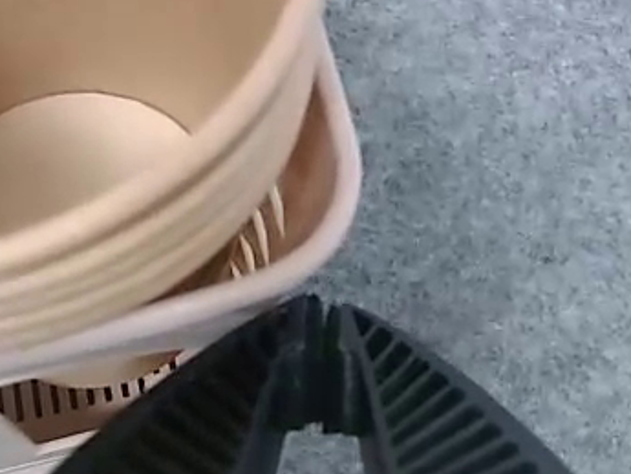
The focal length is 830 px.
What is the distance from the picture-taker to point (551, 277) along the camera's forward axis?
0.28m

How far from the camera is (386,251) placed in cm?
27.5

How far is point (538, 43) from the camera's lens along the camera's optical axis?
31.3 centimetres

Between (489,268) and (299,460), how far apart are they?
8.9 centimetres

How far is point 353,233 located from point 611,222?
0.312 feet

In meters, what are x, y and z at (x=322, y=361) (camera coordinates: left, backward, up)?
(-0.001, -0.122, -0.018)

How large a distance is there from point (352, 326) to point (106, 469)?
43mm

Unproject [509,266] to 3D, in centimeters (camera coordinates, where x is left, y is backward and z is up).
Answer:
(-6.6, -28.0, -1.0)

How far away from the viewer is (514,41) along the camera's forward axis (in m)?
0.31

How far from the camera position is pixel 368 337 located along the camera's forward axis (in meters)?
0.12

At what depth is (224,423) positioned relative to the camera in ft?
0.33

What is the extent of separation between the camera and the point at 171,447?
3.83 inches

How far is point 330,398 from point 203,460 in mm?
28

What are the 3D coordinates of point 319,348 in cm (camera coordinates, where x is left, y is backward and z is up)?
(-0.1, -12.4, -1.6)

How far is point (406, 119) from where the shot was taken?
0.29 meters

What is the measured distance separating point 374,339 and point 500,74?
0.685 feet

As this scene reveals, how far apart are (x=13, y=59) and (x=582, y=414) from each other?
0.20 meters

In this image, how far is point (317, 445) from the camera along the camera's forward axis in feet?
0.83
